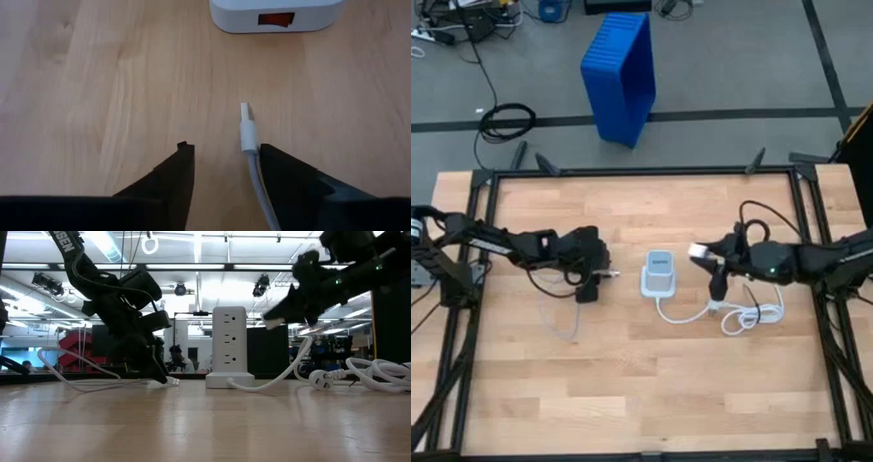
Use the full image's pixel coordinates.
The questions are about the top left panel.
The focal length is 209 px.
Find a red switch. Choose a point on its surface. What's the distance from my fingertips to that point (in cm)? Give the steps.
Where the fingertips would meet: pixel (226, 153), depth: about 11.0 cm
Red switch: pixel (276, 18), depth: about 13.4 cm
Forward = object depth - fingertip depth = 13.4 - 11.0 = 2.4 cm
Right of the fingertips: about 3.5 cm
Down from the fingertips: about -8.3 cm
Distance = sqrt(forward^2 + right^2 + down^2) = sqrt(2.4^2 + 3.5^2 + (-8.3)^2) = 9.3 cm
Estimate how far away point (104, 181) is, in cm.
13.0
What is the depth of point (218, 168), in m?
0.12
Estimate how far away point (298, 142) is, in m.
0.12
